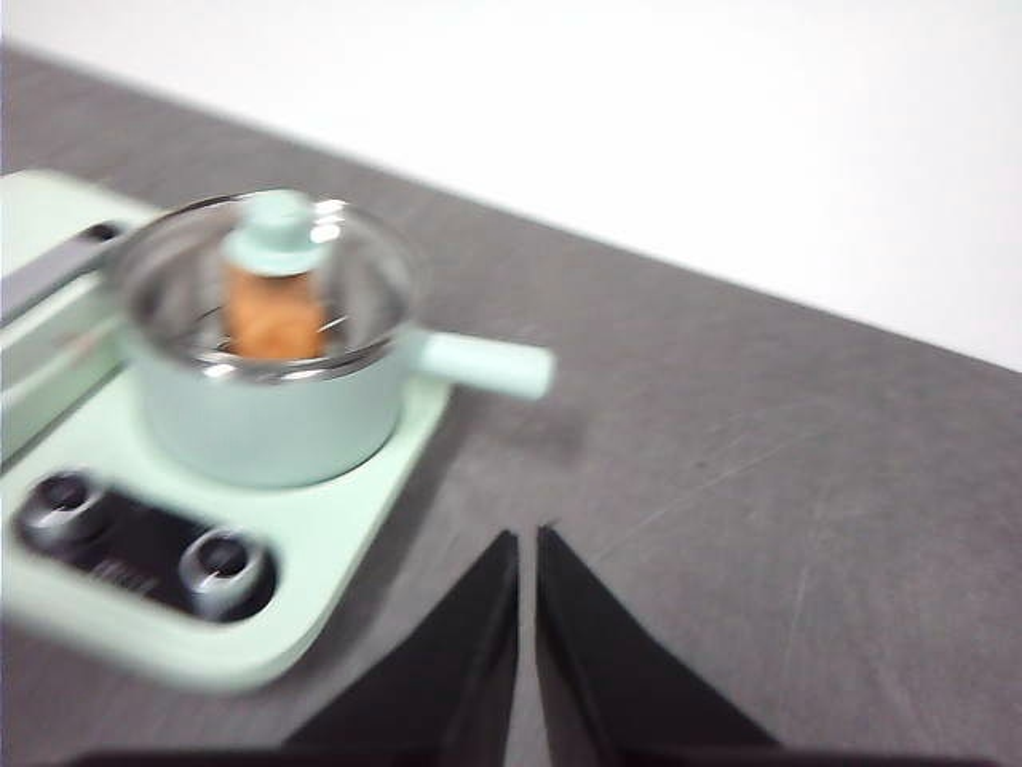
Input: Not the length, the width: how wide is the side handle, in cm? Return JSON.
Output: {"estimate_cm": 2.9}
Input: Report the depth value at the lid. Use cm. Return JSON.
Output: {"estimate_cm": 36.5}
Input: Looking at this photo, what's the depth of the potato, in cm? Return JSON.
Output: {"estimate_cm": 38.6}
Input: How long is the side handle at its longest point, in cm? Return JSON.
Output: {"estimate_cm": 8.4}
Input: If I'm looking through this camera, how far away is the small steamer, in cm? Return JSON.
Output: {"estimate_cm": 35.8}
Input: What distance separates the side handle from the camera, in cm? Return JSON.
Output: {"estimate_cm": 42.0}
